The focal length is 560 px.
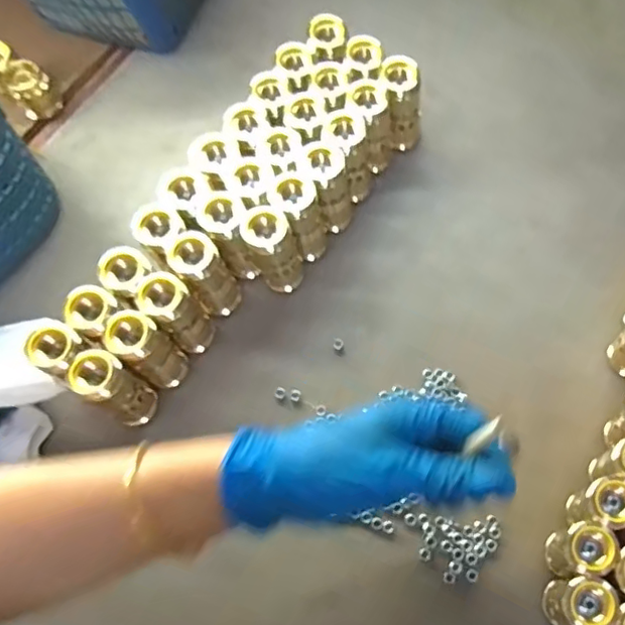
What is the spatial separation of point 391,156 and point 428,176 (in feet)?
0.122

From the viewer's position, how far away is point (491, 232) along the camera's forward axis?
45.1 cm

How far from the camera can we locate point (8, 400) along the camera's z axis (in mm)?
409

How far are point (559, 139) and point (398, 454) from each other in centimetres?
34.6

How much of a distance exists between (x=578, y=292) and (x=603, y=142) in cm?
14.3

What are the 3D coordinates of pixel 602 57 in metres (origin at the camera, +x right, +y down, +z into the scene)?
(0.262, -0.221, 0.512)

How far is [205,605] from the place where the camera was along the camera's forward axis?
14.48 inches

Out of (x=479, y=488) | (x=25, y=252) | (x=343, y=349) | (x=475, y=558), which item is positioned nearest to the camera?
(x=479, y=488)

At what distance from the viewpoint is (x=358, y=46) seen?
1.550 feet

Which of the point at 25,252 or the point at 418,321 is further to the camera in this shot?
the point at 25,252

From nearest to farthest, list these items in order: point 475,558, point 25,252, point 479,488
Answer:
point 479,488 < point 475,558 < point 25,252

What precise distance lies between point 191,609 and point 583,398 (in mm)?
312

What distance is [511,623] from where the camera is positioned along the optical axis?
1.043 ft

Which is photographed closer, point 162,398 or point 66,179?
point 162,398

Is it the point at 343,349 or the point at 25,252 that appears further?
the point at 25,252

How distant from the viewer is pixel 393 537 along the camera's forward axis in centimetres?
35.8

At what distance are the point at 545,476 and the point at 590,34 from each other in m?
0.404

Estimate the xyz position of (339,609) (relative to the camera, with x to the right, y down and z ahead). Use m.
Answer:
(0.017, 0.199, 0.349)

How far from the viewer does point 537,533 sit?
0.343 metres

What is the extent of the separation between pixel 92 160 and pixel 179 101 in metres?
0.088

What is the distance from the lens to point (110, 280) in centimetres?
42.0

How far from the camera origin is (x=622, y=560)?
27.3cm

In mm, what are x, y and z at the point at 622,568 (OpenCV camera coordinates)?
(177, 145, 271)
